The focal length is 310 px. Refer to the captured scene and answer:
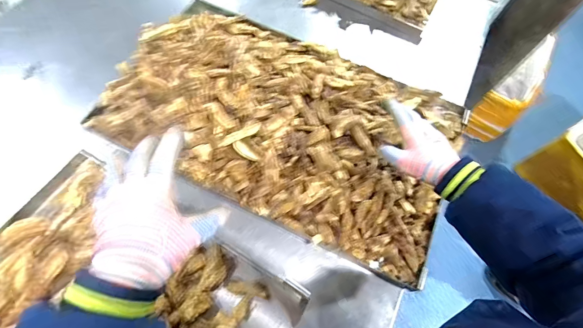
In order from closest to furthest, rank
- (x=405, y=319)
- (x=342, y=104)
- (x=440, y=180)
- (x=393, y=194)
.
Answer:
(x=440, y=180)
(x=393, y=194)
(x=342, y=104)
(x=405, y=319)

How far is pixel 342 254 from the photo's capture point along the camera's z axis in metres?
0.567

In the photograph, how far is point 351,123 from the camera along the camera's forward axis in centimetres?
57.4

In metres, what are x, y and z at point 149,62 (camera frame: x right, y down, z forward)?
(-0.286, -0.205, 0.629)

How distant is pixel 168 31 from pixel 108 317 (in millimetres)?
625

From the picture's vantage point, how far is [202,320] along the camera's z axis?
423 mm

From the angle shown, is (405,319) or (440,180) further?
(405,319)

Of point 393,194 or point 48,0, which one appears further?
point 48,0

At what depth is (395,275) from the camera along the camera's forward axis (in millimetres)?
549

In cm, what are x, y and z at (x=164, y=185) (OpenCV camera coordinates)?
(-11.9, 2.0, 29.4)

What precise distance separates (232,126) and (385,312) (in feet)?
1.420

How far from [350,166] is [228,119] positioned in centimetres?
25.0

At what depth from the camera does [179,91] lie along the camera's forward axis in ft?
2.002

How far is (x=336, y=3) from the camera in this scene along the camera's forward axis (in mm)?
811

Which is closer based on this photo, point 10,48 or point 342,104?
point 342,104

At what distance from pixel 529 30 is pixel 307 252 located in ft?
3.003

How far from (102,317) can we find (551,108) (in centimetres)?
159.0

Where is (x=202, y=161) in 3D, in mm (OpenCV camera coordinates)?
(-167, -5, 590)

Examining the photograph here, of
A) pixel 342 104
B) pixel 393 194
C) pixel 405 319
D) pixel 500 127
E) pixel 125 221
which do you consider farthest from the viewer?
pixel 500 127

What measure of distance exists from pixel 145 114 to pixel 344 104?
389 mm

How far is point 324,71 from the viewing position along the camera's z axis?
64.1cm

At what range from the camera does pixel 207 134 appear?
0.605 m

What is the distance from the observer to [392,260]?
0.561 meters
